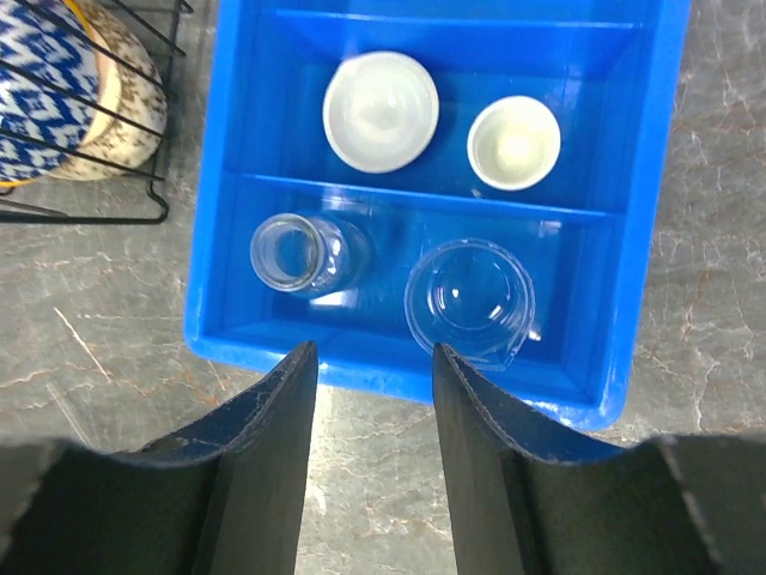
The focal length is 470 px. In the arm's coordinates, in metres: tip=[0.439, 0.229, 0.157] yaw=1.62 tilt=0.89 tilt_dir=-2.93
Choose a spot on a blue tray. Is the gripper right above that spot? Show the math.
Blue tray: pixel (600, 60)
Where the gripper would land: (417, 326)
Offset right in the picture ≈ 0.098 m
Offset up in the picture ≈ 0.139 m
Picture right, in the arm's axes = (cos(yaw), sin(yaw)) = (cos(1.62), sin(1.62)) = (-0.049, 0.999)
Picture up, in the arm's axes = (-sin(yaw), cos(yaw)) = (-0.999, -0.049)
Move = offset right × picture right + offset up × picture up = 0.098 × (-0.049, 0.999) + 0.139 × (-0.999, -0.049) = (-0.144, 0.091) m
Goal = tip + move = (0.439, 0.229) + (-0.144, 0.091) = (0.295, 0.320) m
Distance to move = √((-0.144)² + 0.091²) = 0.170 m
Lined up (within 0.02 m)? 0.170 ≥ 0.02, so no
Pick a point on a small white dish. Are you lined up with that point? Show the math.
Small white dish: pixel (381, 98)
Where the gripper would land: (417, 326)
Offset right in the picture ≈ -0.019 m
Offset up in the picture ≈ 0.130 m
Picture right, in the arm's axes = (cos(yaw), sin(yaw)) = (cos(1.62), sin(1.62)) = (-0.049, 0.999)
Picture up, in the arm's axes = (-sin(yaw), cos(yaw)) = (-0.999, -0.049)
Move = offset right × picture right + offset up × picture up = -0.019 × (-0.049, 0.999) + 0.130 × (-0.999, -0.049) = (-0.129, -0.025) m
Goal = tip + move = (0.439, 0.229) + (-0.129, -0.025) = (0.310, 0.204) m
Distance to move = √((-0.129)² + (-0.025)²) = 0.131 m
Lined up (within 0.02 m)? 0.131 ≥ 0.02, so no
